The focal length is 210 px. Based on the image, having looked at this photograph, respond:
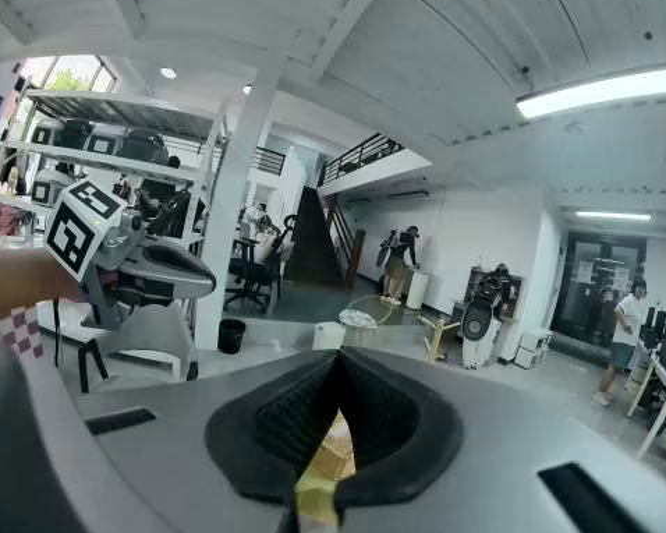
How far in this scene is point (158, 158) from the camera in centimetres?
116.7

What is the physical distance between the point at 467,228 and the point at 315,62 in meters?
3.44

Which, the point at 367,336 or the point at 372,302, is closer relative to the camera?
the point at 367,336

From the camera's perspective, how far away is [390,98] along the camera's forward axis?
5.927 feet

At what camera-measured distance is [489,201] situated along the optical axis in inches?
115.01

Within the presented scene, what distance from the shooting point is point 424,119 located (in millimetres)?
2016

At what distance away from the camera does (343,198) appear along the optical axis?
6.31m

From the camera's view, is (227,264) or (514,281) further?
(514,281)

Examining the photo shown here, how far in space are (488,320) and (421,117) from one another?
2.50 meters

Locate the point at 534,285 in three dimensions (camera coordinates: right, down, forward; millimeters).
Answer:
(2928, 357, 2348)

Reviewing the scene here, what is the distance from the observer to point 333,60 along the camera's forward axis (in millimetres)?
1433

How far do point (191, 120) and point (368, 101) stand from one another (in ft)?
5.83

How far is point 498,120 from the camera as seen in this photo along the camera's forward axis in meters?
1.56

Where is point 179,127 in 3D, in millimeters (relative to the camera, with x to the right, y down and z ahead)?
(-1278, -1088, 1279)

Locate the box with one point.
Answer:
[325, 454]

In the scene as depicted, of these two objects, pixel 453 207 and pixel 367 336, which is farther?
pixel 453 207

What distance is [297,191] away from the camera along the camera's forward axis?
388.8 cm

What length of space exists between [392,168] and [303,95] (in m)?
2.26
